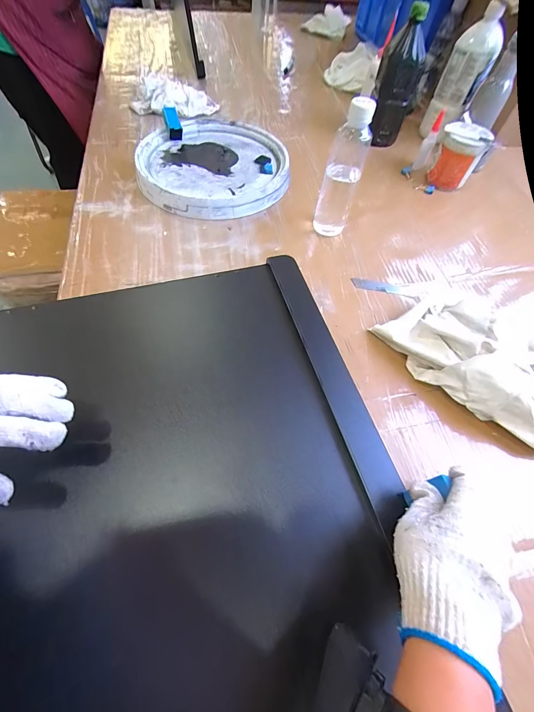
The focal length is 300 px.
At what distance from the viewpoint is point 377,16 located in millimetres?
1018

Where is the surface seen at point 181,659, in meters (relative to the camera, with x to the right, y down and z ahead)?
(-0.072, 0.256, 0.254)

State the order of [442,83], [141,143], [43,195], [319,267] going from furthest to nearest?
1. [43,195]
2. [442,83]
3. [141,143]
4. [319,267]

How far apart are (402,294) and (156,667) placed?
531 millimetres

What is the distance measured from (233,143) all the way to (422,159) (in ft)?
1.358

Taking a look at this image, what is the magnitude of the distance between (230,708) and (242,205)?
627mm

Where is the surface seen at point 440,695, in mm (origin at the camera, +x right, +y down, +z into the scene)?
(92, 180, 163)

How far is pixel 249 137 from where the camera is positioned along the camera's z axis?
0.665 m

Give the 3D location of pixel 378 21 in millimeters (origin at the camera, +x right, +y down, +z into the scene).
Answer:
(370, -1110, 1012)

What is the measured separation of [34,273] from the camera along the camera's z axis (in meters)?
0.677

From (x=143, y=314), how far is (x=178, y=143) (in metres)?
0.419

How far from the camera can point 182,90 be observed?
2.339ft

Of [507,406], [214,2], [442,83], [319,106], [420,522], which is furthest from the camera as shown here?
[214,2]

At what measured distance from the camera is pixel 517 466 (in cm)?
38.1

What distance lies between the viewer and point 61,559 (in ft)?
0.924

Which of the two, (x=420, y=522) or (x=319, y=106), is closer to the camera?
(x=420, y=522)

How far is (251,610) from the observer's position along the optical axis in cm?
27.4

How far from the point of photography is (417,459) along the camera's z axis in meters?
0.358

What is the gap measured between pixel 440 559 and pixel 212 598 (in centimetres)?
20.3

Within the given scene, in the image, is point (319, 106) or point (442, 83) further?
point (319, 106)

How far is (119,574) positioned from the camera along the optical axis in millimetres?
282

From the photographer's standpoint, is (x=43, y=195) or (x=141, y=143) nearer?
(x=141, y=143)

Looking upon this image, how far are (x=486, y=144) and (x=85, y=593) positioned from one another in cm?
89.6
